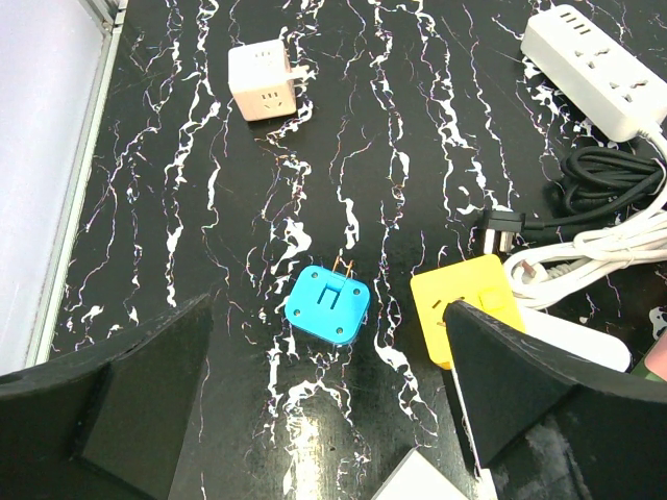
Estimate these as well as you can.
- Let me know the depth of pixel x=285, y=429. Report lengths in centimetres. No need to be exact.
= 33
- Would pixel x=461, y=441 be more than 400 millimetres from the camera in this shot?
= no
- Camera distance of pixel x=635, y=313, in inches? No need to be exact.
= 13
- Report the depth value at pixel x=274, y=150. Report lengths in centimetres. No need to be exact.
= 43
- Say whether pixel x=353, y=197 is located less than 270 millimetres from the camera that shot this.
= no
